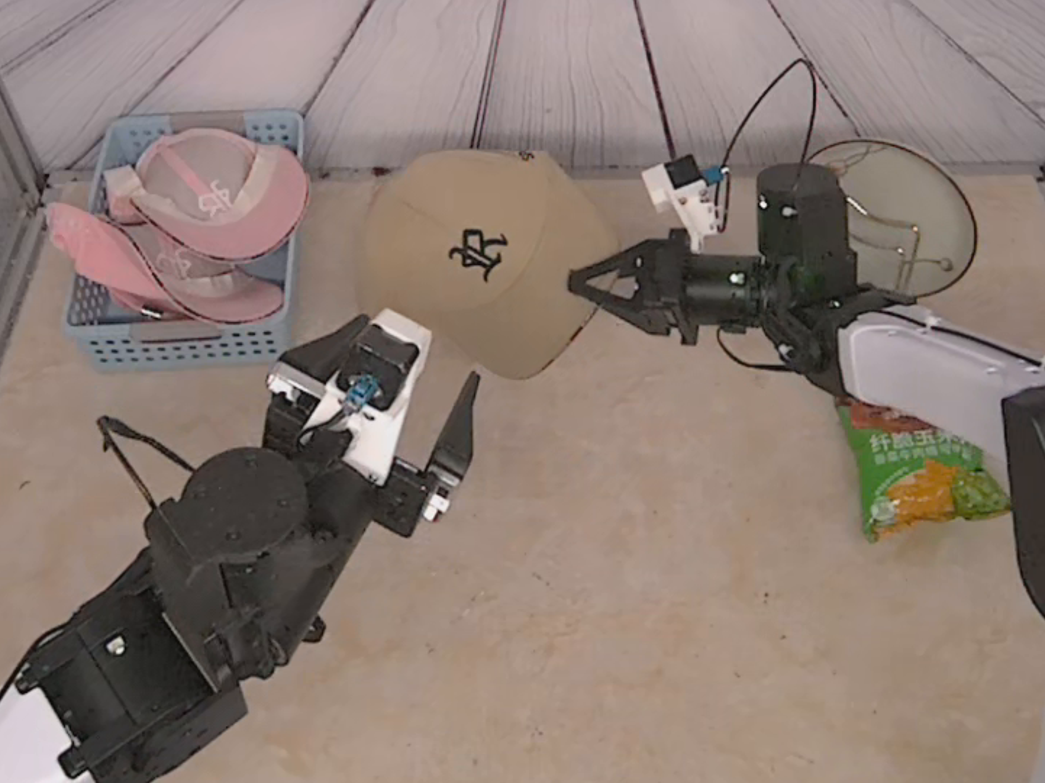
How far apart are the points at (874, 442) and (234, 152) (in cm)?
69.8
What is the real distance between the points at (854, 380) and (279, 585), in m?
0.406
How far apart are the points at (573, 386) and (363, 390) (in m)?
0.540
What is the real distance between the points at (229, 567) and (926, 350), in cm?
42.9
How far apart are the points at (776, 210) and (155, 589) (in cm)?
49.1
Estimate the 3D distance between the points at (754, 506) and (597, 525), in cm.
14.2
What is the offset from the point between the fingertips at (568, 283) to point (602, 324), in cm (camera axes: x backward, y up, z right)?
0.8, -3.3, 2.7
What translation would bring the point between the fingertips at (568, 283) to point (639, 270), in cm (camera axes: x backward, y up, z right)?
2.9, 1.1, 5.4
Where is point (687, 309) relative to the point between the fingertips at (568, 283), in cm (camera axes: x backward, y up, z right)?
5.5, -1.9, 8.8
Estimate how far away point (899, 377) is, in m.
0.676
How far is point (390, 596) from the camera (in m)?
0.916
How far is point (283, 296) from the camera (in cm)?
102.1
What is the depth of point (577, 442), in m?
1.008
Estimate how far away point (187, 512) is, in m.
0.493
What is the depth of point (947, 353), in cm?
64.6
